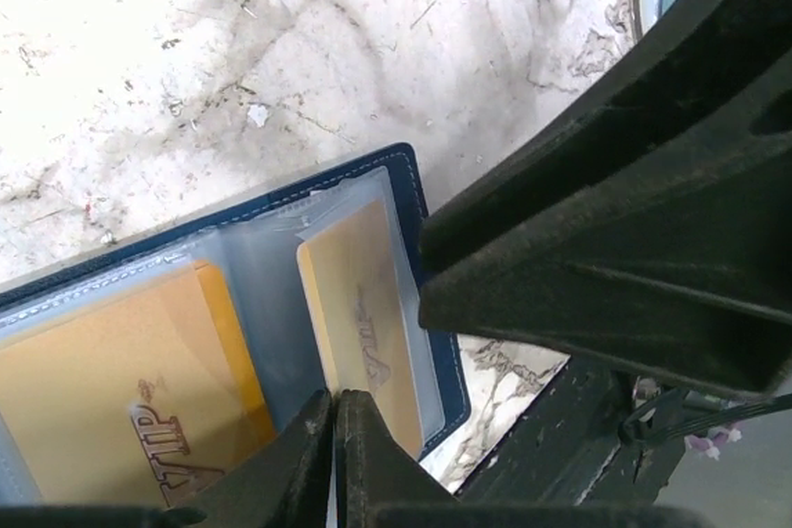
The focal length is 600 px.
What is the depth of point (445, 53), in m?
0.203
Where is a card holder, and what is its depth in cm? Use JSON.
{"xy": [241, 243], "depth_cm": 14.7}
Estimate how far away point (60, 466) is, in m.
0.121
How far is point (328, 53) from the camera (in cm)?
17.1
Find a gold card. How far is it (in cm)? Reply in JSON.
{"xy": [122, 386], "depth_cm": 12.9}
